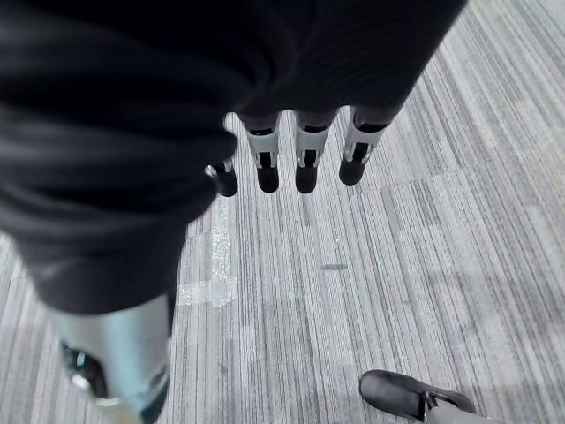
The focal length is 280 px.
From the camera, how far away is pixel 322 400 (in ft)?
1.791

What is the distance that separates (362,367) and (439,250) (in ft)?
0.943

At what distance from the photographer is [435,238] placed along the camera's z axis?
593mm

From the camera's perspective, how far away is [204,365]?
2.120ft

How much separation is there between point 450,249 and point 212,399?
60.4 centimetres

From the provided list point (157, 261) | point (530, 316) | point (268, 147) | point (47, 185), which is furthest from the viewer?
point (530, 316)

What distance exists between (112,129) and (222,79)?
4.0 centimetres

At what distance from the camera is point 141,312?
131mm

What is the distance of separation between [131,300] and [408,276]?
0.584 m

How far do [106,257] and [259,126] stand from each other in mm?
109

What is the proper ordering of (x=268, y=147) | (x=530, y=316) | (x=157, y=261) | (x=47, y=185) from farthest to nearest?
(x=530, y=316) → (x=268, y=147) → (x=157, y=261) → (x=47, y=185)

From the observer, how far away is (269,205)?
71.4cm

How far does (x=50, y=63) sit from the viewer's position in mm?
82

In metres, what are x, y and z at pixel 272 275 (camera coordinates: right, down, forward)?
(0.008, 0.117, 0.649)

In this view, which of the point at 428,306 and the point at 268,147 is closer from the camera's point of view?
the point at 268,147

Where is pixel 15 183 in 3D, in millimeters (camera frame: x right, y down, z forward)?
(-65, -11, 72)

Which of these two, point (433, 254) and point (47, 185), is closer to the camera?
point (47, 185)

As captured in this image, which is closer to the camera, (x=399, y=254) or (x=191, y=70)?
(x=191, y=70)

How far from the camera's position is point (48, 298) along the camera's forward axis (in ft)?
0.381

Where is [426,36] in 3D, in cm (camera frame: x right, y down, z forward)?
(4.8, -5.7, 8.4)

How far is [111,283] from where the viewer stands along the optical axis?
0.116 metres

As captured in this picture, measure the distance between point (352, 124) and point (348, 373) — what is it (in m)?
0.542

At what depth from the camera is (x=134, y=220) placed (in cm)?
10.2
